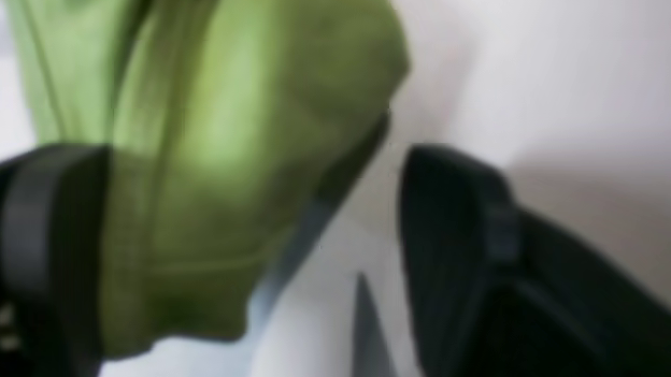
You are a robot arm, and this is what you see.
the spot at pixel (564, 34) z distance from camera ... 164 millimeters.
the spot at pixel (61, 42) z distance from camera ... 99 millimeters.
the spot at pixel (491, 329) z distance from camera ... 81 millimeters.
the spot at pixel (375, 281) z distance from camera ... 157 millimeters.
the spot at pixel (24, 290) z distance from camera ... 73 millimeters.
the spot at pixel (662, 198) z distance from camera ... 160 millimeters.
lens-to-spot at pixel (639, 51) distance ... 164 millimeters.
